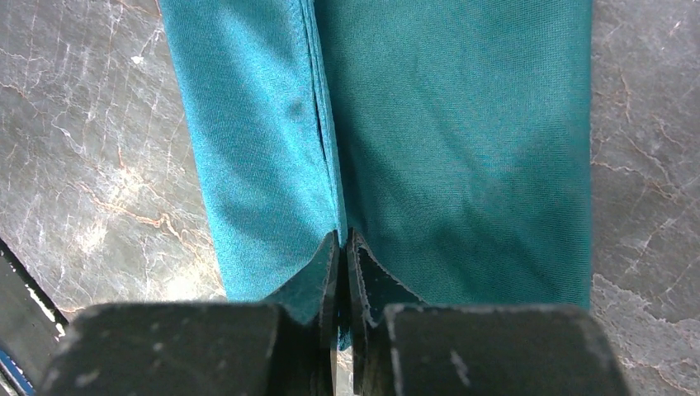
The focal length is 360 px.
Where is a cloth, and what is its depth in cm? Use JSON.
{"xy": [441, 158], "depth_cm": 13.5}
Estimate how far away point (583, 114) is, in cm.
11.9
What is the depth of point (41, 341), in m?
0.23
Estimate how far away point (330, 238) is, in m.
0.14
